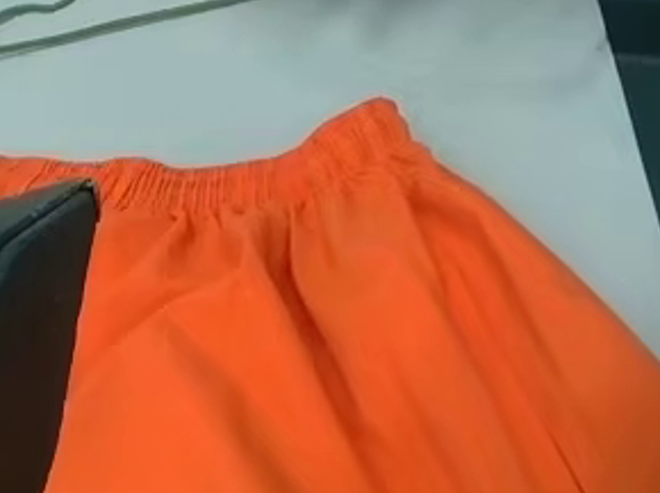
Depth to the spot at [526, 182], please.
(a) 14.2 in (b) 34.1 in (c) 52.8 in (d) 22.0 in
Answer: (a)
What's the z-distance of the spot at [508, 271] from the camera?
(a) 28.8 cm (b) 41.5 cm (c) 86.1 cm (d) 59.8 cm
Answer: (a)
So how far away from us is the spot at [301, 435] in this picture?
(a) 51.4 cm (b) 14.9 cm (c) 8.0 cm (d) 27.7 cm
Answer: (d)
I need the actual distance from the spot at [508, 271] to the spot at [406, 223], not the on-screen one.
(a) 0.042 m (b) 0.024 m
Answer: (a)
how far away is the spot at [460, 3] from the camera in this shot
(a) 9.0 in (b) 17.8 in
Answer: (b)
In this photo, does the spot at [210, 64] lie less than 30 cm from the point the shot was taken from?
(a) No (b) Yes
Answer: (a)
